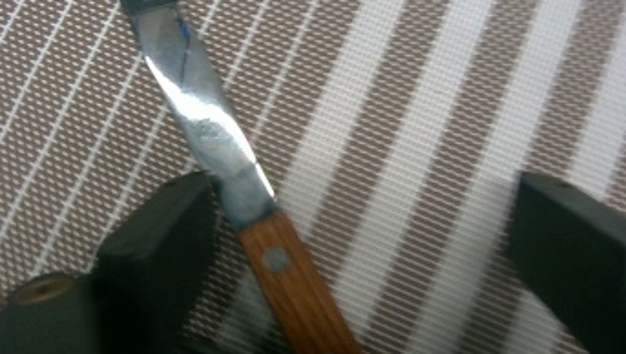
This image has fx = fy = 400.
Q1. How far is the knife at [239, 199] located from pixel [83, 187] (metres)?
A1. 0.045

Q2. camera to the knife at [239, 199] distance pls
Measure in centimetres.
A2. 9.5

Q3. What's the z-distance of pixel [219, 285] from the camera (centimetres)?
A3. 10.2

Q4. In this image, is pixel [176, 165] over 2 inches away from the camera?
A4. Yep

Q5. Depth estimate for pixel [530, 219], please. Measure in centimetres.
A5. 8.0

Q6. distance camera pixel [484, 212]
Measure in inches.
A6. 4.0

